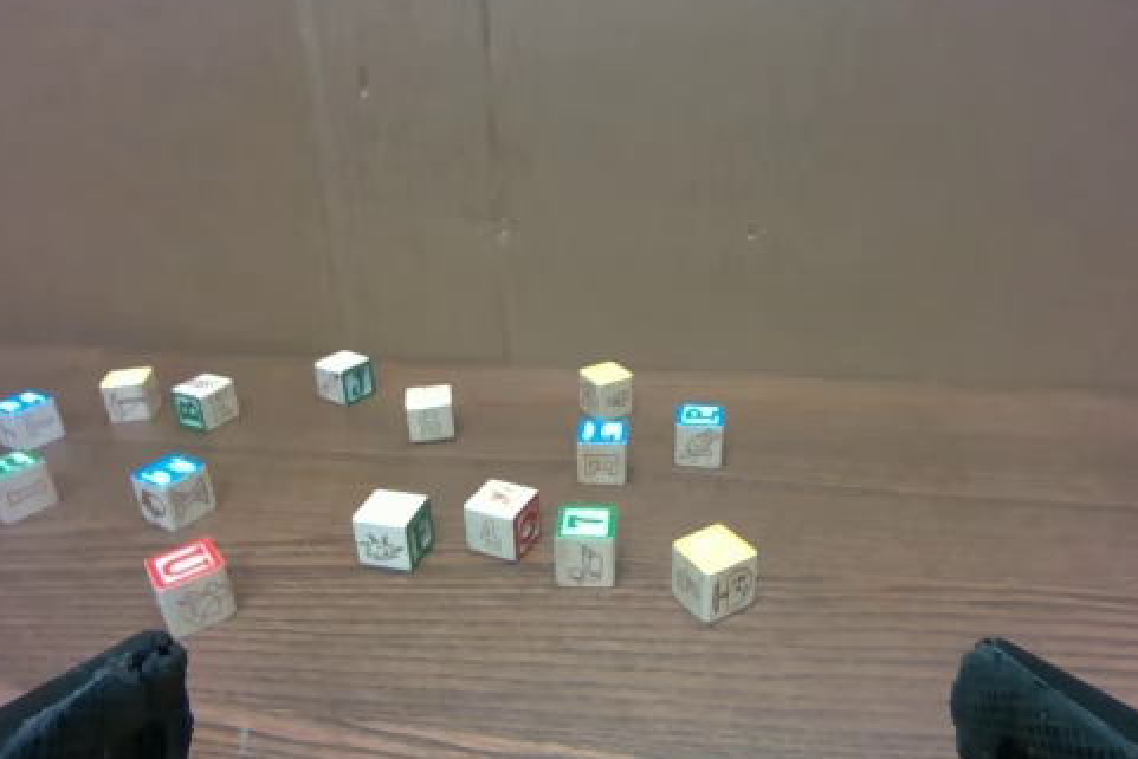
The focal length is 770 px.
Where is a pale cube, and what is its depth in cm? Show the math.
Position in the image: (188, 571)
Edges: (177, 547), (208, 626)
Size in pixels = √((208 - 177)² + (626 - 547)²) = 85 px
True size ≈ 4.1 cm
Distance = focal length · true size / size in pixels = 770 · 4.1 / 85 = 37.1 cm
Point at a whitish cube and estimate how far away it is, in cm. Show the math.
Position in the image: (15, 483)
Edges: (2, 457), (26, 517)
Size in pixels = √((26 - 2)² + (517 - 457)²) = 65 px
True size ≈ 3.8 cm
Distance = focal length · true size / size in pixels = 770 · 3.8 / 65 = 45.0 cm
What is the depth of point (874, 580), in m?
0.389
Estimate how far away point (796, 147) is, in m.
0.546
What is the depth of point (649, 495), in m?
0.467
